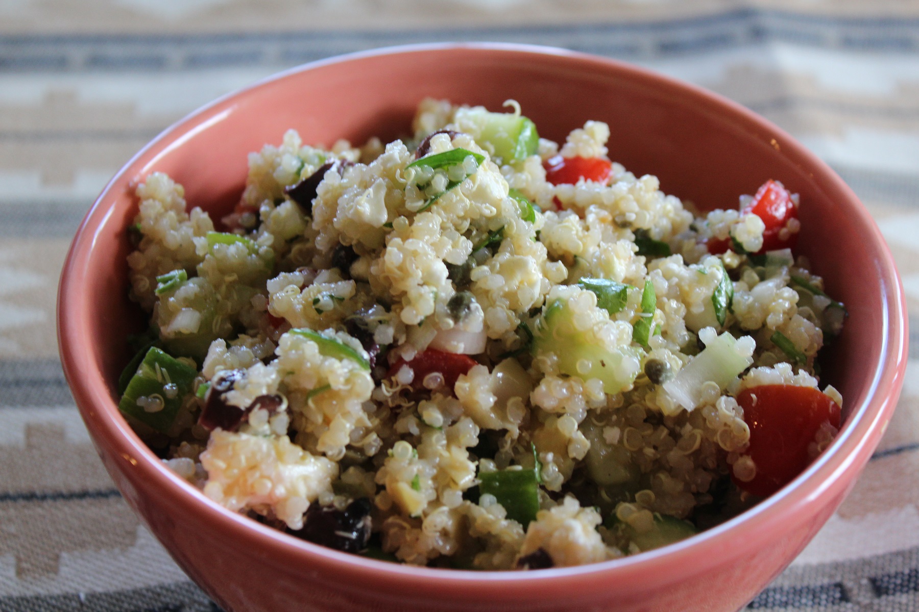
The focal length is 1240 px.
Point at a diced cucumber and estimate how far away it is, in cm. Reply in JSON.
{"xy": [584, 351], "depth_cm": 20.8}
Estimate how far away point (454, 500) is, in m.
0.200
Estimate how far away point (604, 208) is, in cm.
24.0
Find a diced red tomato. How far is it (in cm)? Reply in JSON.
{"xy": [782, 431], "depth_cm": 21.0}
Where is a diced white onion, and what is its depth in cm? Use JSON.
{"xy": [459, 341], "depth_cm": 20.9}
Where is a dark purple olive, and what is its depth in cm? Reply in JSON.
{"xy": [338, 526], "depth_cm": 19.5}
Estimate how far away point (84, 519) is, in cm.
25.9
